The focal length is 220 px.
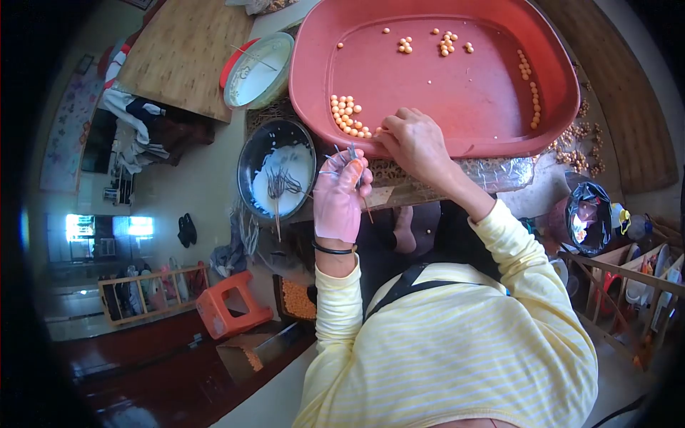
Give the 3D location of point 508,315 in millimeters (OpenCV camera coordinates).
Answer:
(167, 117, 193)

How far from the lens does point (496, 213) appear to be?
27.3 cm

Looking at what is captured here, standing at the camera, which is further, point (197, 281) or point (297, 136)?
point (197, 281)

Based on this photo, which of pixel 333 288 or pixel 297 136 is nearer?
pixel 333 288

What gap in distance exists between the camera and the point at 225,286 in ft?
2.894

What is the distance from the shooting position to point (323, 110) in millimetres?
373

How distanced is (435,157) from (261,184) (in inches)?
14.39

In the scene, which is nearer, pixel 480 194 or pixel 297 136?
pixel 480 194

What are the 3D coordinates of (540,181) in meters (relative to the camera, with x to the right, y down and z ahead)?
(0.709, -0.134, 0.664)

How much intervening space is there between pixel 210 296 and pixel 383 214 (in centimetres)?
88.1

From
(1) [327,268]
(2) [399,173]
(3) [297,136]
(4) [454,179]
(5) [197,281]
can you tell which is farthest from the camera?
(5) [197,281]

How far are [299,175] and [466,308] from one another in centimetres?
36.1

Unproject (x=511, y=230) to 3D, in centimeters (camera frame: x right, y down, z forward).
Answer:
(21.8, 2.3, 27.0)

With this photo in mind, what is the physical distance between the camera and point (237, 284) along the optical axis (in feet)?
3.105

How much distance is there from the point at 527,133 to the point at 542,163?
573 mm

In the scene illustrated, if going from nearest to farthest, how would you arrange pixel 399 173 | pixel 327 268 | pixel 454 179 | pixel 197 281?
pixel 454 179 < pixel 327 268 < pixel 399 173 < pixel 197 281

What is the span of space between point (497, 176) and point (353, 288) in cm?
30.3

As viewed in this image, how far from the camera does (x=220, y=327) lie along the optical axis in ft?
2.563

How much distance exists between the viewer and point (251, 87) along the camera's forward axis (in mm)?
421

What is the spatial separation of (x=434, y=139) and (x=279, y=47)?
18.02 inches

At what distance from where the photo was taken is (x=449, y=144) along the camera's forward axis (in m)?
0.322

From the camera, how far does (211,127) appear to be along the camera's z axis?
3.774 feet

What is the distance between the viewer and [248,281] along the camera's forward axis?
1024mm
